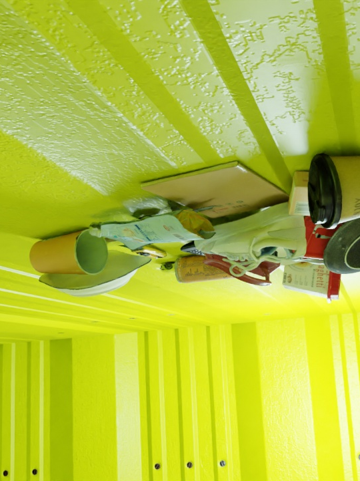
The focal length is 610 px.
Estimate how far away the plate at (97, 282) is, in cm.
108.1
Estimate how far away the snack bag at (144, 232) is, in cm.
94.5
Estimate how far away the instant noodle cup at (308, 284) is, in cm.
134.7
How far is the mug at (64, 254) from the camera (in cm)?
105.4
